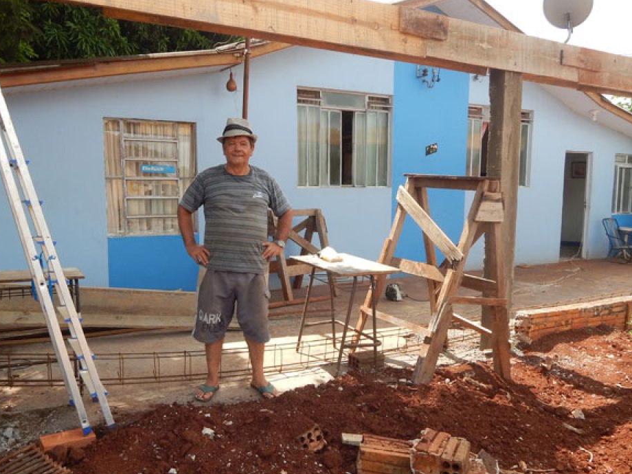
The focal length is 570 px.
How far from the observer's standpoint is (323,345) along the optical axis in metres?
5.49

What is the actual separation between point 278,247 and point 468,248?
1.50m

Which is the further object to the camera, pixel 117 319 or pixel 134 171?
pixel 134 171

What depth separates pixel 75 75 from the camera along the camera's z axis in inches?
252

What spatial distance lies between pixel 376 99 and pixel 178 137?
3.77 meters

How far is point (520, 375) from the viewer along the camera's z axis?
476 centimetres

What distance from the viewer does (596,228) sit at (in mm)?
14061

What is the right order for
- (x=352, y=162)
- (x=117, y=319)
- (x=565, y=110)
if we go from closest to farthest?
(x=117, y=319), (x=352, y=162), (x=565, y=110)

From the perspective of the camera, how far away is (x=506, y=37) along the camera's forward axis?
4.71 metres

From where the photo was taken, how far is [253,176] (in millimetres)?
3897

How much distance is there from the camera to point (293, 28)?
374 centimetres

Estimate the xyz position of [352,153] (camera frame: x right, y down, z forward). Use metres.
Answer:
(0.61, -1.42, 9.82)

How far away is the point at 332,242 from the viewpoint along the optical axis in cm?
967

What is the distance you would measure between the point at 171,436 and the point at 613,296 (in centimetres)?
695

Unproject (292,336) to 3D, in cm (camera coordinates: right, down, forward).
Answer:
(-25, 107, 602)

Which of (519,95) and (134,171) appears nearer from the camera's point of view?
(519,95)

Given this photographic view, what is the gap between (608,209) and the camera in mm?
14234

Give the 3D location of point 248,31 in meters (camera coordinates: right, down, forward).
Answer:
(-0.43, -1.29, 3.59)

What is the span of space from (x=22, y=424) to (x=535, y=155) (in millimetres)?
11278

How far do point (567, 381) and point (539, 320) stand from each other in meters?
1.05

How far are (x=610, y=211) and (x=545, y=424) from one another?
39.5 ft

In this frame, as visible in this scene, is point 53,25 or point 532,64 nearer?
point 532,64

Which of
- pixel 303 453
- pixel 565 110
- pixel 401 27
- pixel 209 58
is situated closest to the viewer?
pixel 303 453
